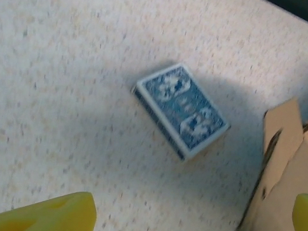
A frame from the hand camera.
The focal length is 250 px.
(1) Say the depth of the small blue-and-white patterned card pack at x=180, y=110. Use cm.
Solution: Roughly 24.5 cm from the viewpoint.
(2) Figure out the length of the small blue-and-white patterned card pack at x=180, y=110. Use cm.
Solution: 9.0 cm end to end.
